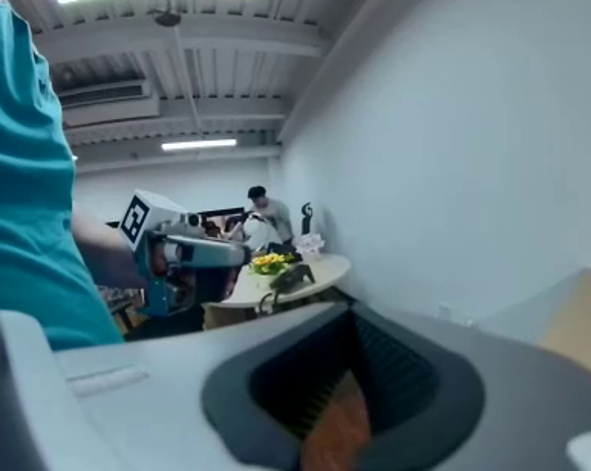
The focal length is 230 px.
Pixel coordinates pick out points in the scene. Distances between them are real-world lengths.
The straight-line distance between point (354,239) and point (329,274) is 0.9 m.
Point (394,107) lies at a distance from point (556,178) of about 1.0 m.
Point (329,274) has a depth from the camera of 1.2 m.
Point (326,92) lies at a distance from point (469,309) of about 2.2 m.
